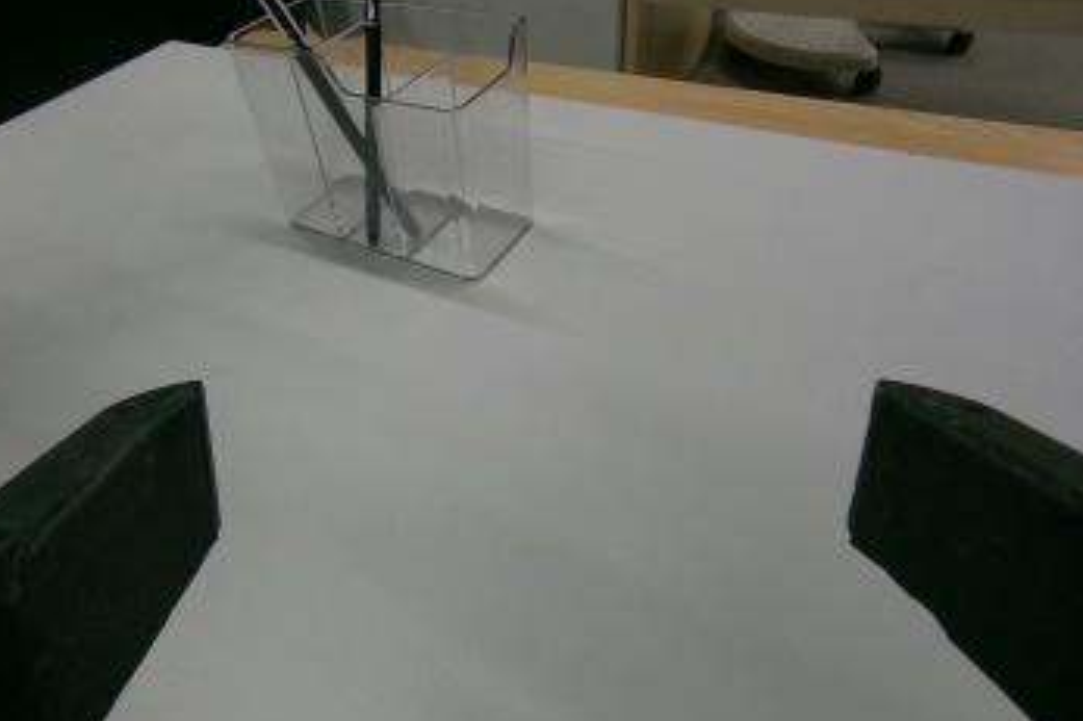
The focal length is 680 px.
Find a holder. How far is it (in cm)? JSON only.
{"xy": [450, 132], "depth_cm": 26.7}
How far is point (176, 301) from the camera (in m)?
0.34
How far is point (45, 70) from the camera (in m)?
1.30
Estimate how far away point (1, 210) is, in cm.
42.3
